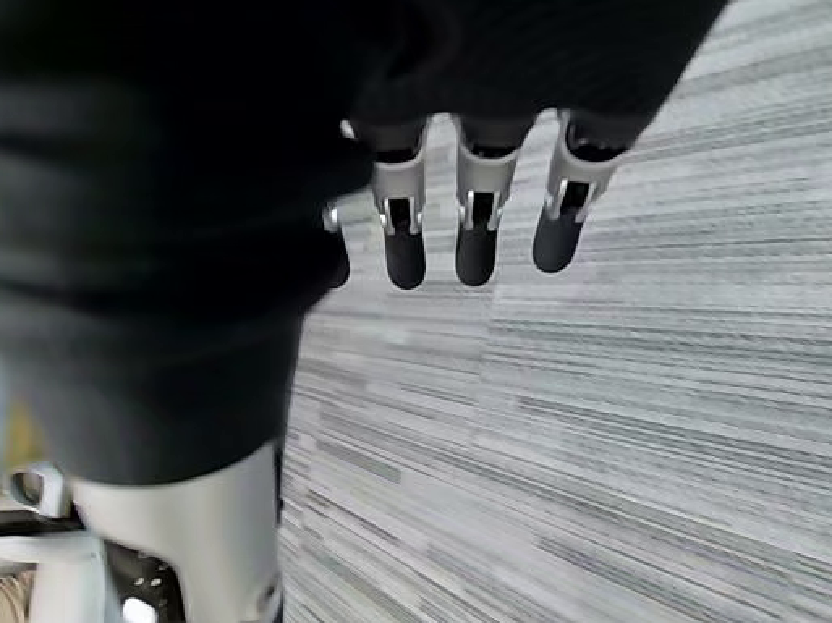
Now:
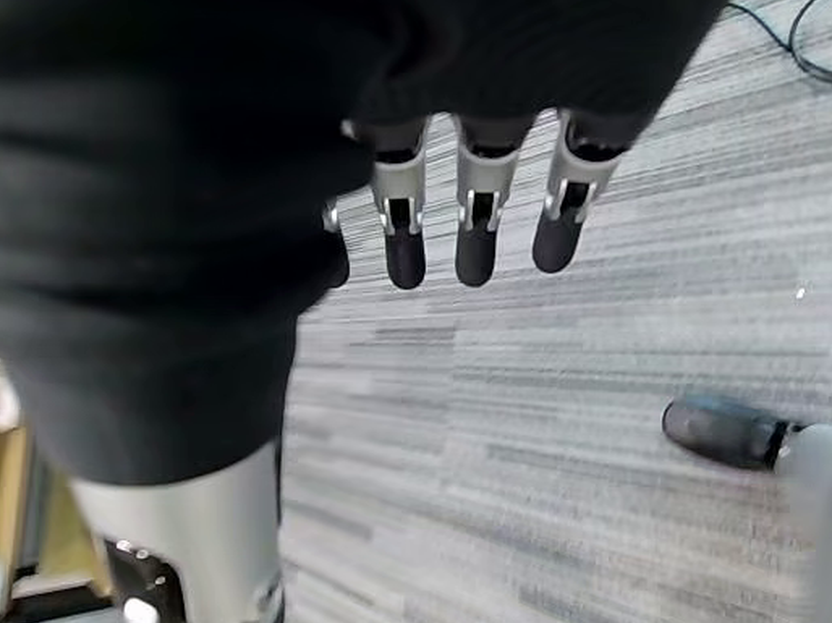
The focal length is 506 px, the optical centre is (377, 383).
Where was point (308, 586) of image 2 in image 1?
[337, 522]
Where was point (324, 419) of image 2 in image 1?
[361, 367]
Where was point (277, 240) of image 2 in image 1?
on the gripper
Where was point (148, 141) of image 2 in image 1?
on the gripper
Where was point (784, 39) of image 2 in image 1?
out of view
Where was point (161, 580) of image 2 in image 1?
on the gripper
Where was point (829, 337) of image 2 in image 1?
out of view
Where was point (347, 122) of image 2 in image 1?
on the gripper
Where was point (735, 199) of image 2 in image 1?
[796, 157]
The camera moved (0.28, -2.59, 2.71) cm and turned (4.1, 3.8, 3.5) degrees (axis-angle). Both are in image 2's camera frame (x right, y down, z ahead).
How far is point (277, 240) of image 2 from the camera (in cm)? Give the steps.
Match in image 1: it moves with the camera, so can't triangulate
Depth: about 6.0 cm
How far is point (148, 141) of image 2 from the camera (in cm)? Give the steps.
Match in image 1: it moves with the camera, so can't triangulate
Depth: about 4.7 cm
